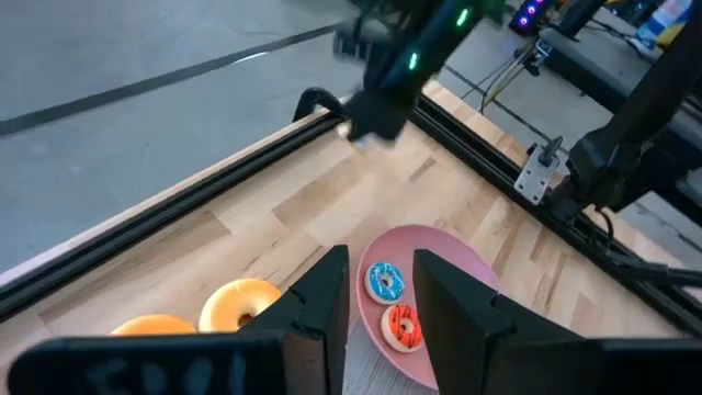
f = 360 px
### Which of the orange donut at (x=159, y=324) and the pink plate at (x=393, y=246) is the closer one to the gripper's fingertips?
orange donut

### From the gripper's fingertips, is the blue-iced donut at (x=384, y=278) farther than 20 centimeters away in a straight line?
yes

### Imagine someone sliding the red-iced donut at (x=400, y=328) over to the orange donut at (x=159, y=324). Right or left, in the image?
left

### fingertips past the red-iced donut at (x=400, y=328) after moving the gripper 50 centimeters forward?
yes

